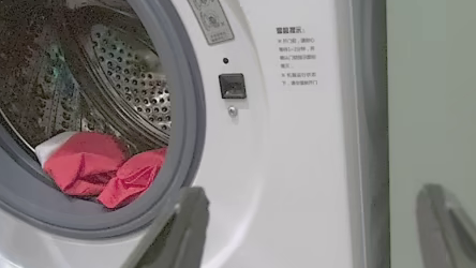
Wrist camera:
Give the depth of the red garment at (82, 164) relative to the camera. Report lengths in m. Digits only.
0.647
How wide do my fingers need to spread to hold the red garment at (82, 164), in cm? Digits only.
8.7
